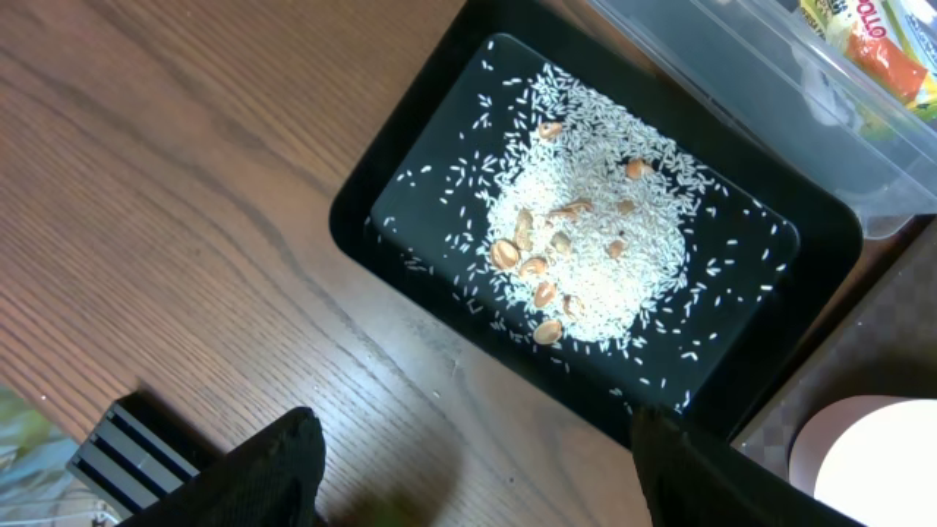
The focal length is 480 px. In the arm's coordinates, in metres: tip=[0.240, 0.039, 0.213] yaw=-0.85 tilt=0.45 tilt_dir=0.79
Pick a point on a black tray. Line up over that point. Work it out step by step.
Black tray: at (750, 360)
Going straight down, the gripper lands at: (481, 313)
Error right in the picture ~ 0.168 m
Error up in the picture ~ -0.025 m
Picture right, in the arm's axes = (cos(yaw), sin(yaw)) = (cos(-0.85), sin(-0.85)) = (0.660, -0.751)
Picture up, in the arm's axes = (-sin(yaw), cos(yaw)) = (0.751, 0.660)
Move = error right * picture right + error up * picture up = 0.168 * (0.660, -0.751) + (-0.025) * (0.751, 0.660) = (0.092, -0.143) m
Goal = tip + move = (0.240, 0.039) + (0.092, -0.143) = (0.332, -0.104) m
Distance to move = sqrt(0.092**2 + (-0.143)**2) = 0.170 m
Lined up to begin with (within 0.02 m)? 0.170 >= 0.02, so no
